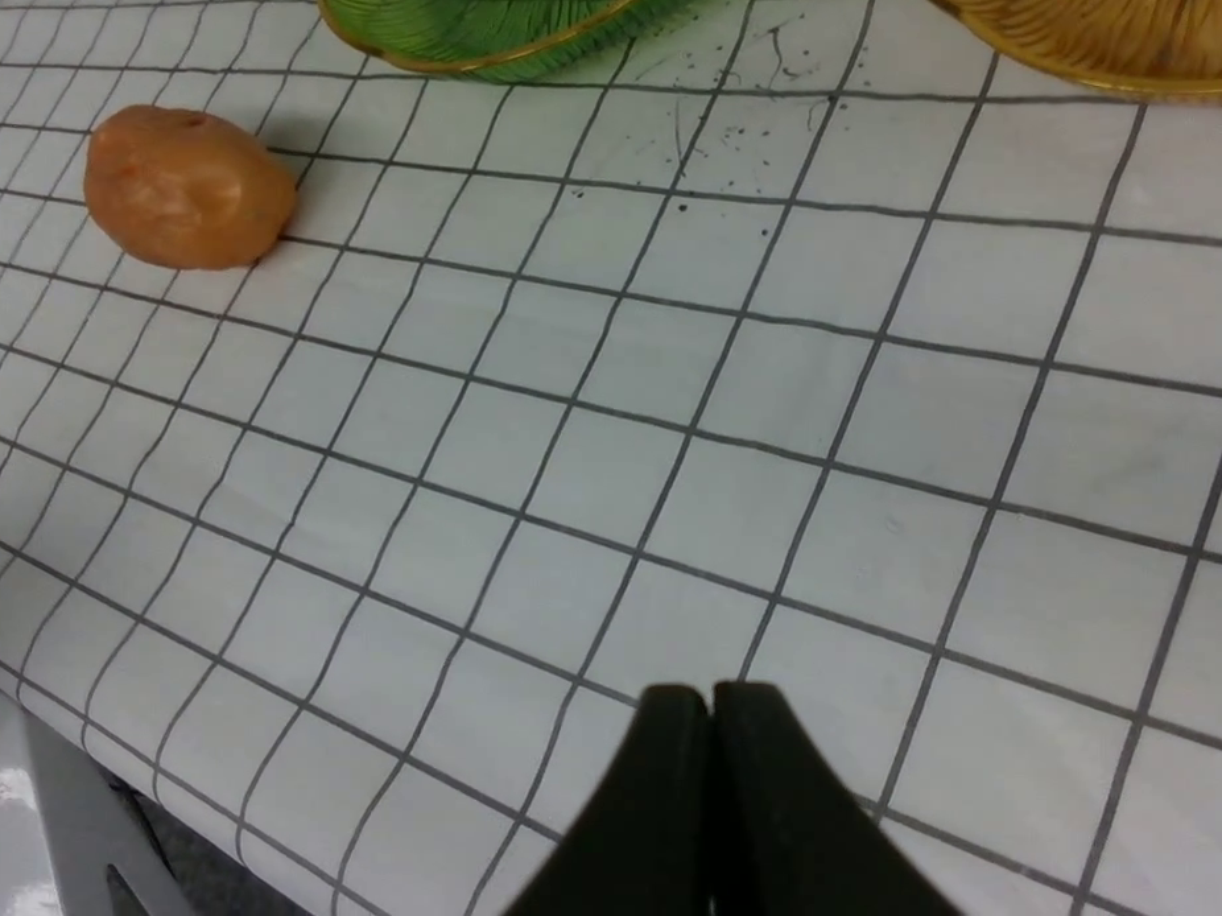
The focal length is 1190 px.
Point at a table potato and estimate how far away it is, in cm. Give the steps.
Pixel: (185, 188)
Opposite edges: (83, 178), (297, 201)
Apparent span = √((297 − 83)² + (201 − 178)²) = 215 px
Actual span ≈ 8.2 cm
Depth = focal length × actual span / apparent span = 1190 × 8.2 / 215 = 45.4 cm
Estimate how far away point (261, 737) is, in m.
0.391
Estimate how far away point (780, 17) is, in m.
0.407
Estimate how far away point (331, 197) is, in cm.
49.4
